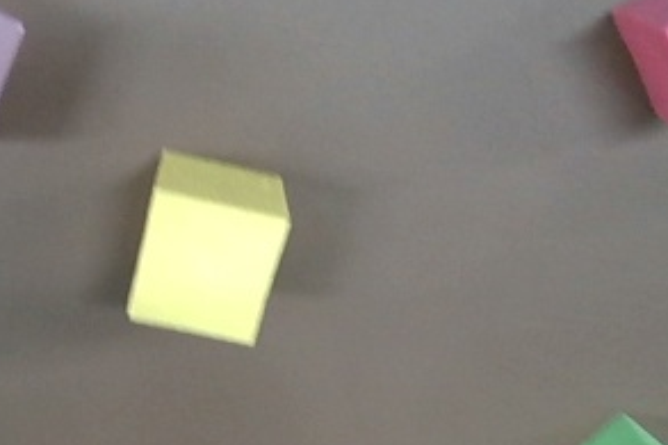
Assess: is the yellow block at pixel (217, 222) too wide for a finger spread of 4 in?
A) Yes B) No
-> B)
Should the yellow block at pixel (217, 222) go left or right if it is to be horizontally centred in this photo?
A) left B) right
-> B)
